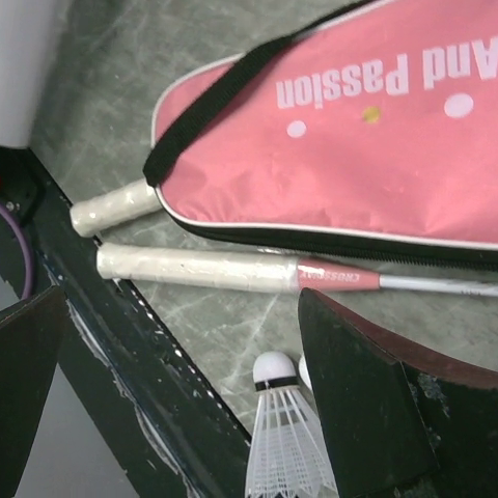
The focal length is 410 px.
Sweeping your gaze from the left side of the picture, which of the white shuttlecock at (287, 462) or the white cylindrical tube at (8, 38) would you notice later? The white shuttlecock.
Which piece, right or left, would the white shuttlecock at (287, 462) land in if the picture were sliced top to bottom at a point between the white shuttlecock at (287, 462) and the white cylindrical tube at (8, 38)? Right.
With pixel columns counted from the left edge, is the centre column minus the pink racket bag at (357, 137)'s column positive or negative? Negative.
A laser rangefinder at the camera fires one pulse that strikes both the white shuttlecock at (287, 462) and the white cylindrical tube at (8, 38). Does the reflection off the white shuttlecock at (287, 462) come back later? No.
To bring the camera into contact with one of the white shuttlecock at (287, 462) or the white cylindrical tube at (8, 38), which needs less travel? The white shuttlecock.
